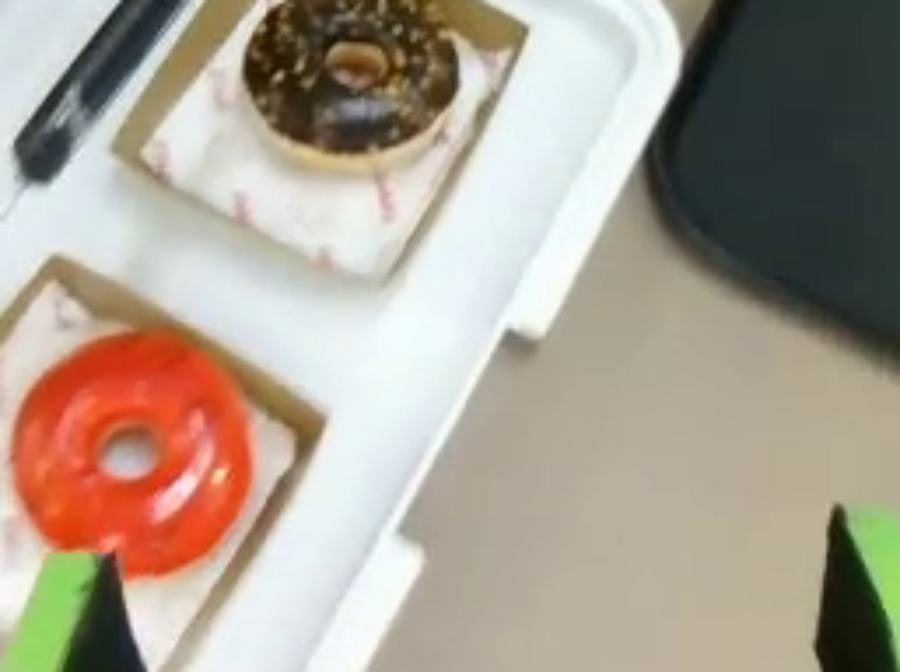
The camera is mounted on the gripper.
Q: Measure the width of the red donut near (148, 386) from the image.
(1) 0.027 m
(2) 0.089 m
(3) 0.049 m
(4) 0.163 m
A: (2) 0.089 m
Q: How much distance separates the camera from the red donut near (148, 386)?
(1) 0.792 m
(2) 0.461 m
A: (2) 0.461 m
